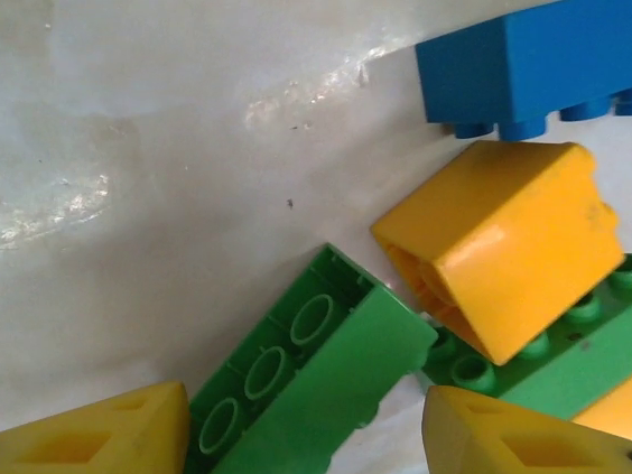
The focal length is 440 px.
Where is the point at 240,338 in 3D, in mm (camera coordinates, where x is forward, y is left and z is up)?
(112, 19, -26)

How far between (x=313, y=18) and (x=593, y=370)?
105 millimetres

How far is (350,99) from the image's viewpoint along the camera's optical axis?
105 millimetres

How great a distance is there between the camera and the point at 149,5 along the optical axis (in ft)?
0.291

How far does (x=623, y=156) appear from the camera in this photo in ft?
0.439

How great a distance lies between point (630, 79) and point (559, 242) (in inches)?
1.37

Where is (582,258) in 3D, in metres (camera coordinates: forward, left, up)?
(0.096, -0.057, -0.005)

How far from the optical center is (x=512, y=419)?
74mm

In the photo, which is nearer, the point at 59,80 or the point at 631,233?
the point at 59,80

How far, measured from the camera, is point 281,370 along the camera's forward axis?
0.085 m

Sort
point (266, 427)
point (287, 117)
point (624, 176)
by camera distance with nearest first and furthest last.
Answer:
1. point (266, 427)
2. point (287, 117)
3. point (624, 176)

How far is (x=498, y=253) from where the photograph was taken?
3.53 inches

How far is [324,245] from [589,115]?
64 mm

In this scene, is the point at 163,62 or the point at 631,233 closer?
the point at 163,62

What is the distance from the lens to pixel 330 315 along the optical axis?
0.088 meters

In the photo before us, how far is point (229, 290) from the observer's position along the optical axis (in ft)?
0.354

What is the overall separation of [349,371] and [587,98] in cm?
7.1

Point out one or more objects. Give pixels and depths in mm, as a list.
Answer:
- green brick (288,377): 85 mm
